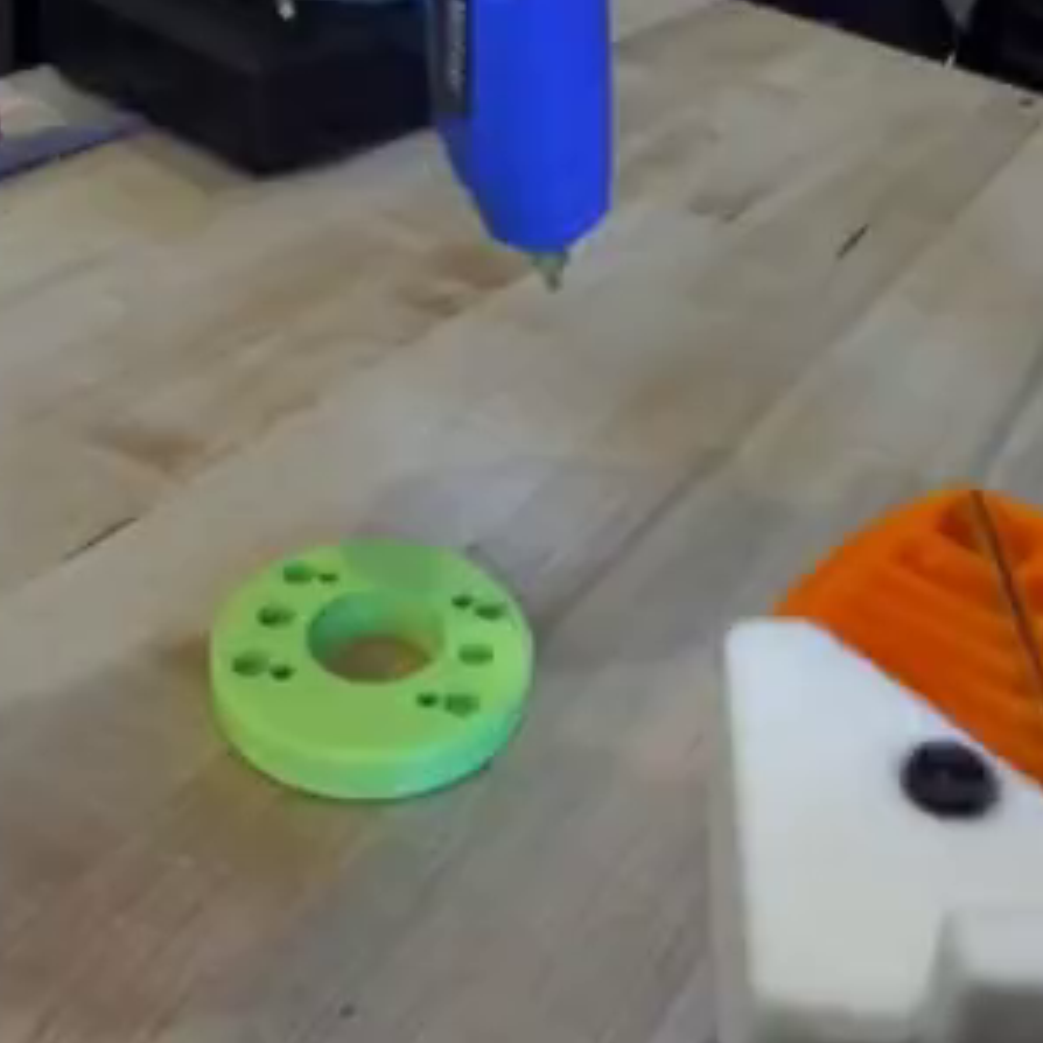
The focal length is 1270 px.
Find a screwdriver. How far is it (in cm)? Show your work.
Pixel: (509, 19)
Opposite edges: (428, 58), (611, 27)
Apparent size = √((611 − 428)² + (58 − 27)²) = 186 px
True size ≈ 4.4 cm
Depth = focal length × true size / apparent size = 1270 × 4.4 / 186 = 30.0 cm
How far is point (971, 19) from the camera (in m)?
1.896
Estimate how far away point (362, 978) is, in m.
0.300
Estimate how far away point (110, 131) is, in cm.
63.4
